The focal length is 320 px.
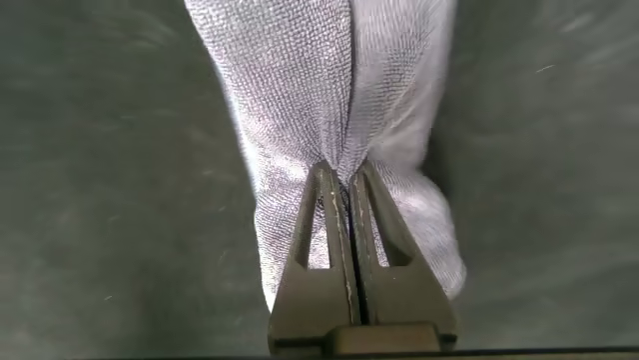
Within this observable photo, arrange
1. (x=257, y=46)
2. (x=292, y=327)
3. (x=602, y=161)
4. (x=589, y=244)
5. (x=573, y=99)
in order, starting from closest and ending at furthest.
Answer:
(x=292, y=327) < (x=257, y=46) < (x=573, y=99) < (x=602, y=161) < (x=589, y=244)

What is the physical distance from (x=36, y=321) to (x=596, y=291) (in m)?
0.397

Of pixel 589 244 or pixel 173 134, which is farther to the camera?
pixel 589 244

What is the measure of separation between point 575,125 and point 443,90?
85 millimetres

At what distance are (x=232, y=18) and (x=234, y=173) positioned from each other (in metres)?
0.079

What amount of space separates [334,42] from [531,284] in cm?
23.0

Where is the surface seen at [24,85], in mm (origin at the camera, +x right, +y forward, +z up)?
(-131, 145, 42)

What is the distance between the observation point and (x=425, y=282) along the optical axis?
8.0 centimetres

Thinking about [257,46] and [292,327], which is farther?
[257,46]

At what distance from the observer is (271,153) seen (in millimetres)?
151

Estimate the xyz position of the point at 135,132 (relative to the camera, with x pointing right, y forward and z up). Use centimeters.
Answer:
(-8.9, 16.1, 2.3)

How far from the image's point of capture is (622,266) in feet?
0.778

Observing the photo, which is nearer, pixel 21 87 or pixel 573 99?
pixel 21 87

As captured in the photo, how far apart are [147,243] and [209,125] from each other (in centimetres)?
8.3

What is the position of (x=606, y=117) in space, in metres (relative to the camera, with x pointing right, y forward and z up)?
(0.166, 0.181, 0.035)

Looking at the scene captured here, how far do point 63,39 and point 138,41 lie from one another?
0.101 feet

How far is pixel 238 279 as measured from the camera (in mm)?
205

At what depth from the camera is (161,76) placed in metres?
0.150

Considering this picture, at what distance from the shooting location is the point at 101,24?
5.40 inches

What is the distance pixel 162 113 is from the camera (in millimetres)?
158

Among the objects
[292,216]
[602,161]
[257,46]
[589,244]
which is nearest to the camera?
[257,46]

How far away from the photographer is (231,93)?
0.150m

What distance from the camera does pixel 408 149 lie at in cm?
15.7
